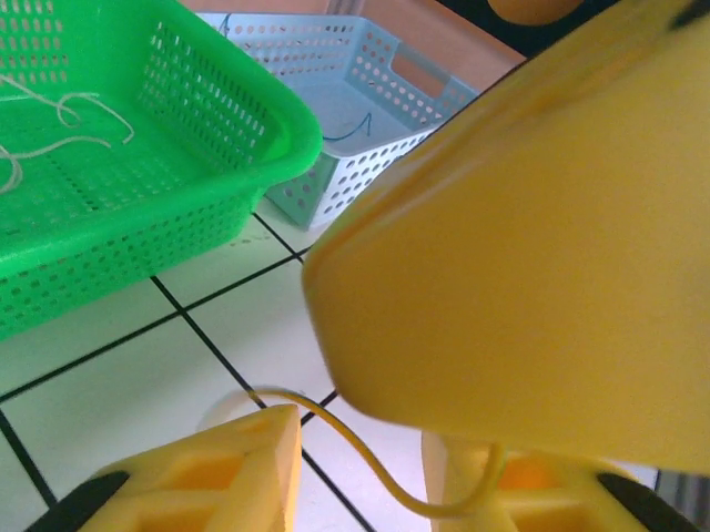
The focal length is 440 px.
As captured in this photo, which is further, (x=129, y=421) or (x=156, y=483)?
(x=129, y=421)

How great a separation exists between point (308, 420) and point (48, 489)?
12.5 centimetres

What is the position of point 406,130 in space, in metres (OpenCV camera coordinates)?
(0.068, -0.175, 0.554)

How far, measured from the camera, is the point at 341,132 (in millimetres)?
488

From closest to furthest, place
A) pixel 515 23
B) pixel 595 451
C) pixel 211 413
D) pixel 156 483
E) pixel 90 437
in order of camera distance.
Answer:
pixel 595 451
pixel 156 483
pixel 90 437
pixel 211 413
pixel 515 23

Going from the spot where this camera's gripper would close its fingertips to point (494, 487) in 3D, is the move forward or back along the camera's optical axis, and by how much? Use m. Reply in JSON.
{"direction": "back", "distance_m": 0.032}

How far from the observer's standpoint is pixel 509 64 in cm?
62.1

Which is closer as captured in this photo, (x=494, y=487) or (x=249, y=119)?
(x=494, y=487)

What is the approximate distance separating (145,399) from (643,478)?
33.6 centimetres

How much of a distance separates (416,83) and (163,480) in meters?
0.552

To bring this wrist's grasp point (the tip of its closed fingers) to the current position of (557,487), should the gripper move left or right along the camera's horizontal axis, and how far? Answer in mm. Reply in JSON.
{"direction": "right", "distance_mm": 29}

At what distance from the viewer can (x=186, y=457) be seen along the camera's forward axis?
0.070 meters

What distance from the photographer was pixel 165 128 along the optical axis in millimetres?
362

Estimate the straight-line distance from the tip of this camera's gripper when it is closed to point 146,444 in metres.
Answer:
0.167

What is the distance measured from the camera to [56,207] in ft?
0.927

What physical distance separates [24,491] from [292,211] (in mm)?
240

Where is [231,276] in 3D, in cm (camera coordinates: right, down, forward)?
(-8.4, 0.6, 30.3)

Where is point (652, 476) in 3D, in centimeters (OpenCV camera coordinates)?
(21.7, 15.0, 31.3)

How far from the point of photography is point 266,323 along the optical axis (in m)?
0.288

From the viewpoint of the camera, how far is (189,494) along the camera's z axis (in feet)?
0.194

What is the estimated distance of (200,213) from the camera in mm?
239

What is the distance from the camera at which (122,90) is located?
36.9 centimetres

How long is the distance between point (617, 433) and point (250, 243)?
0.315m

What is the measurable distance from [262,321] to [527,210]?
268 millimetres

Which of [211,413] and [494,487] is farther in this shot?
[211,413]

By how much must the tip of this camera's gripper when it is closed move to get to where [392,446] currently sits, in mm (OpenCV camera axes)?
(22, 72, 167)

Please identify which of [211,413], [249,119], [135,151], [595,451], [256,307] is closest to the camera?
[595,451]
